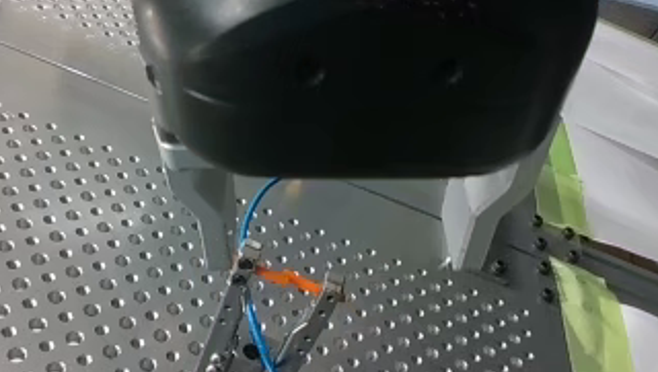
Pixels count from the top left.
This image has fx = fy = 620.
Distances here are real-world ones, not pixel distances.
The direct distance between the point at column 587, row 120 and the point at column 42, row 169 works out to 0.611 metres.
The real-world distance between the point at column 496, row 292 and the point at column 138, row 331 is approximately 0.262 metres.
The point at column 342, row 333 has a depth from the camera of 0.380 metres.
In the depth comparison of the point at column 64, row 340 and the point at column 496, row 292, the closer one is the point at column 64, row 340.
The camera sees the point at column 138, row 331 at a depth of 0.331 metres.
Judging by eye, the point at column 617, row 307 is 0.491 metres from the camera.
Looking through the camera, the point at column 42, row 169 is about 0.394 metres away.
